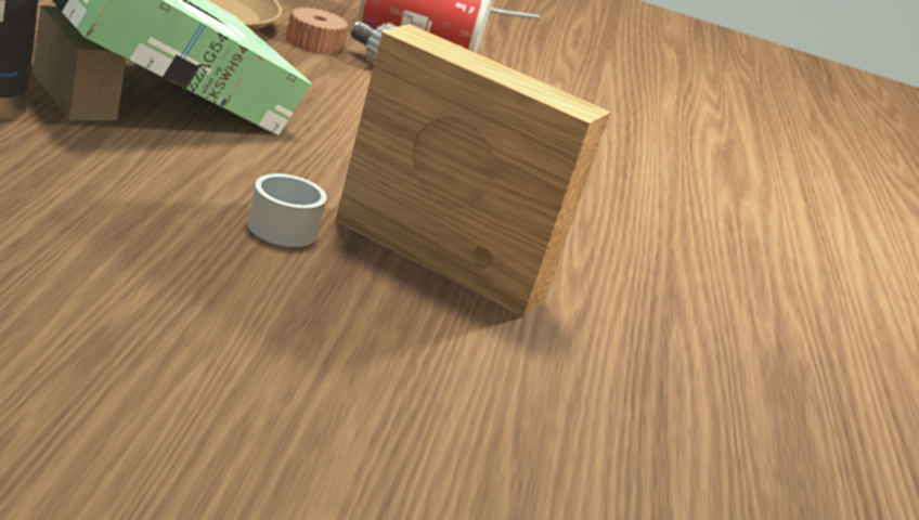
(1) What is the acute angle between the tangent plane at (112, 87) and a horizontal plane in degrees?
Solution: 90
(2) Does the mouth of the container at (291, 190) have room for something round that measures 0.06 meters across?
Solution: No.
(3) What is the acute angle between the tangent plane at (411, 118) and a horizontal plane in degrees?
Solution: 90
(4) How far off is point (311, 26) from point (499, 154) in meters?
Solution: 0.39
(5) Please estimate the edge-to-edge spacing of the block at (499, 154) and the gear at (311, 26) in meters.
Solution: 0.29
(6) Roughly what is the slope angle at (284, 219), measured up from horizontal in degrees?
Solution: 90
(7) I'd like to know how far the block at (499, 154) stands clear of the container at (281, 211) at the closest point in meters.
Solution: 0.02
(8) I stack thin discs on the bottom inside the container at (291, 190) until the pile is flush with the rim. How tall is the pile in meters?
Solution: 0.02
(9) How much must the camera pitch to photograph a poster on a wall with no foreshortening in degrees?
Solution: 26
